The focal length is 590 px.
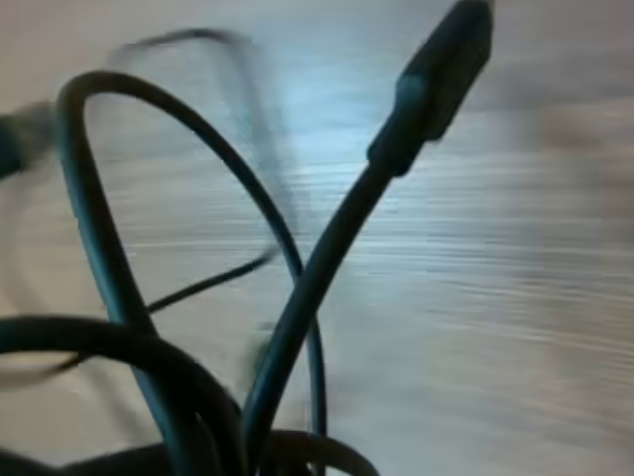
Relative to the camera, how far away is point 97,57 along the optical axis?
1.067 feet

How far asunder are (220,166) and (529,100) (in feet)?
0.447

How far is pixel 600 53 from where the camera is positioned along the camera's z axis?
17.2 cm

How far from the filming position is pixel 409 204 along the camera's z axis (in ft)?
0.693

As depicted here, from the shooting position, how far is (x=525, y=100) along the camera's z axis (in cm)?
18.5

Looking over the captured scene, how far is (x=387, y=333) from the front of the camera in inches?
8.66

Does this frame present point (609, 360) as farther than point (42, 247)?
No

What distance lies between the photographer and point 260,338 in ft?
0.854

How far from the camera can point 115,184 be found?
0.323 metres

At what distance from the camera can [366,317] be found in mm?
226

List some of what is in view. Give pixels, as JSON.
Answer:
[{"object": "plug", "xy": [449, 51]}]

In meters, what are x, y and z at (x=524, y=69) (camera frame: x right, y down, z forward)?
(0.061, -0.050, 0.185)

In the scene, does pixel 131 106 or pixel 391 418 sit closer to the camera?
pixel 391 418

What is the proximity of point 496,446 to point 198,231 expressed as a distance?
159mm

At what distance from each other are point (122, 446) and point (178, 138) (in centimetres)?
18.7

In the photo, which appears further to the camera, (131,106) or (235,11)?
(131,106)

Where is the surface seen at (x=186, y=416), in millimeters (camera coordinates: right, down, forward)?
(-18, 25, 80)
